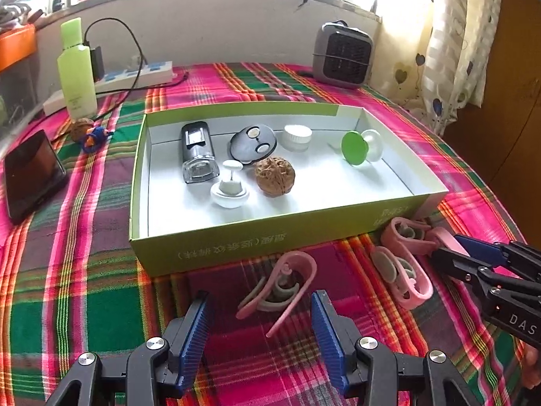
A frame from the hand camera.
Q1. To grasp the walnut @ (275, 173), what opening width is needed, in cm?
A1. roughly 2.7 cm

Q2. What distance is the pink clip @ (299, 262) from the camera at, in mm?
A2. The pink clip @ (299, 262) sits about 132 mm away.

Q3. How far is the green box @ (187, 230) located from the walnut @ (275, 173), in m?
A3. Roughly 0.080 m in a straight line.

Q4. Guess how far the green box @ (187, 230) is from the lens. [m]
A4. Roughly 0.107 m.

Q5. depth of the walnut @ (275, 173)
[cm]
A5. 16.2 cm.

